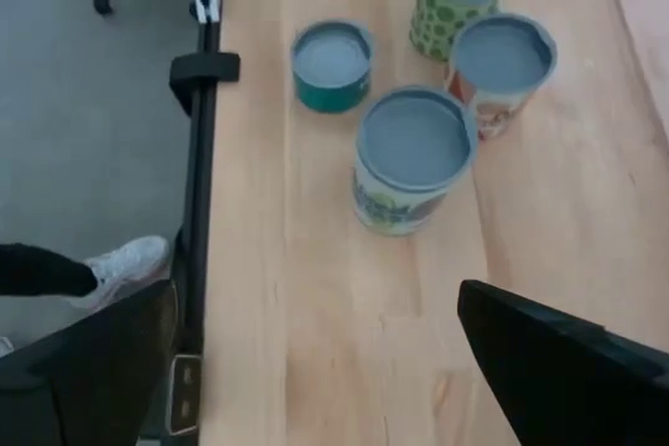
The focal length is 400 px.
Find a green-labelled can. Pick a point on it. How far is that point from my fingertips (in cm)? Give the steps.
Where the fingertips would meet: at (325, 294), depth ≈ 10.9 cm
Green-labelled can: at (333, 45), depth ≈ 30.9 cm
Ahead = object depth − fingertip depth = 30.9 − 10.9 = 20.0 cm
Right of the fingertips ≈ 2.6 cm
Down from the fingertips ≈ -15.8 cm
Straight-line distance = √(ahead² + right² + down²) = √(20.0² + 2.6² + (-15.8)²) = 25.6 cm
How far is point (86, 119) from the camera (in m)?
1.368
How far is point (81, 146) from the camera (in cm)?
133.2
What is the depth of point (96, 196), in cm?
126.0
